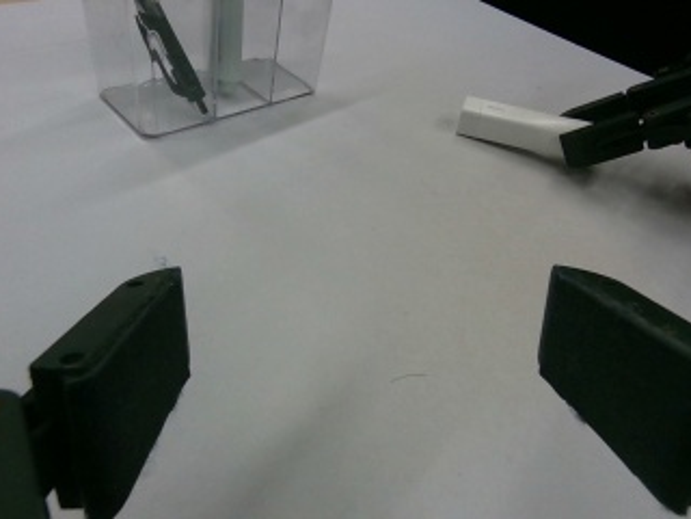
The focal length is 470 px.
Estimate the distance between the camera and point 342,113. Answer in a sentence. It's 31.2 cm away.
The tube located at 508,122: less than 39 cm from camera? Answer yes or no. Yes
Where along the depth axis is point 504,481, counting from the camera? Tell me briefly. Close to 15.9 cm.
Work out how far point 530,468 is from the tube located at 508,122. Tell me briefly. About 21.9 cm.
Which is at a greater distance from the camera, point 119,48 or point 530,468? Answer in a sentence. It's point 119,48.
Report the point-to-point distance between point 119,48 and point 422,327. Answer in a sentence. It's about 19.6 cm.
